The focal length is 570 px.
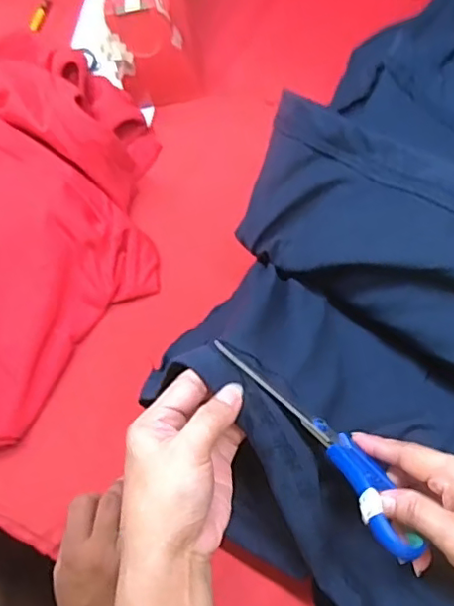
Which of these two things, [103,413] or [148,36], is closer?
[103,413]

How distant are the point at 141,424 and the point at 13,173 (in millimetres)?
356

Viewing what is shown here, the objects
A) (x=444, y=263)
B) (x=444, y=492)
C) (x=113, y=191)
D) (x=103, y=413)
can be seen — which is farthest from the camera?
(x=113, y=191)

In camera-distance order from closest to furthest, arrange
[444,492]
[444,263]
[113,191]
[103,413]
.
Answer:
[444,492]
[444,263]
[103,413]
[113,191]

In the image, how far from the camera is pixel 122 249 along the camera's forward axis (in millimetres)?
585

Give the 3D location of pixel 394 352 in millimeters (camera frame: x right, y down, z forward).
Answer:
(131, 39, 438)

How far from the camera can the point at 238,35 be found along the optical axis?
700 millimetres

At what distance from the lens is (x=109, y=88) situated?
66.1cm

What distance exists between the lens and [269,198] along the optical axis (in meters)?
0.46

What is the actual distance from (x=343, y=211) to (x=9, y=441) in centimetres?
35.5

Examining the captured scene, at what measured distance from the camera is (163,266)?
0.59 metres

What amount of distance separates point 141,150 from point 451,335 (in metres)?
0.40

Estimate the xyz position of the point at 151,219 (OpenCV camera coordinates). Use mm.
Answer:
(-67, -71, 615)

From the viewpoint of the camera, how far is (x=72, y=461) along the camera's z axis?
1.746 ft

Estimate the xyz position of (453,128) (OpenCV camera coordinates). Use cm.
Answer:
(15.3, -11.2, 39.8)

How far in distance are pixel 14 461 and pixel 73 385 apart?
0.281 ft

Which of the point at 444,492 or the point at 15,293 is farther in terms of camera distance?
the point at 15,293

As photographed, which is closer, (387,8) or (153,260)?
(153,260)

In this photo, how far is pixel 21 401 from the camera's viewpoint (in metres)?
0.55

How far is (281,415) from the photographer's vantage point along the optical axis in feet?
1.14

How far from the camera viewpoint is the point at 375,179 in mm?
415

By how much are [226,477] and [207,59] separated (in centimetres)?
48.8

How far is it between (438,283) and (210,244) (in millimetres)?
272
